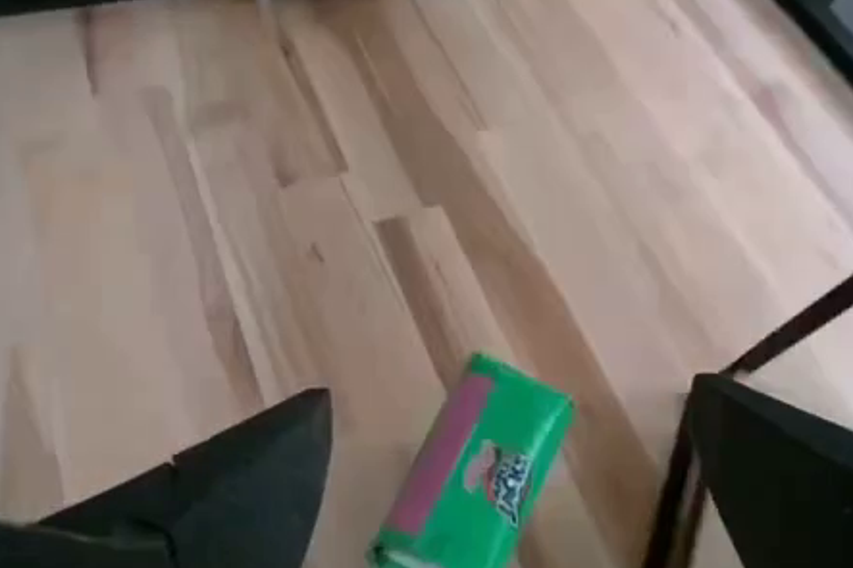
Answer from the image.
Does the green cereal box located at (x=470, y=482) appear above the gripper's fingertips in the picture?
No.
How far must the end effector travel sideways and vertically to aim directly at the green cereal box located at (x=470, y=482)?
Left by 0 inches, down by 3 inches.
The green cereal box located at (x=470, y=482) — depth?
Around 8 inches.
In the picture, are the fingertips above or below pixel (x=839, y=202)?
Below.
